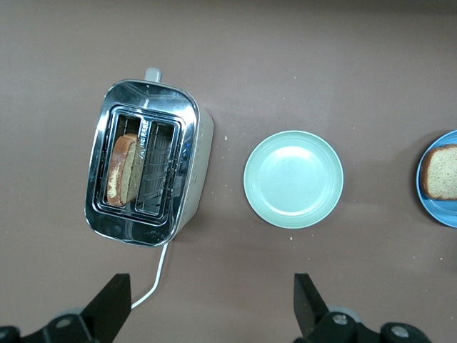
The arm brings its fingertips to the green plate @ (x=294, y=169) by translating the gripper 14.1 cm to the right, 3.6 cm up and 41.4 cm forward.
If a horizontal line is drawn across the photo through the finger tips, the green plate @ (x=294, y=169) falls above it.
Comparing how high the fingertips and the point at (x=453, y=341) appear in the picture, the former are higher.
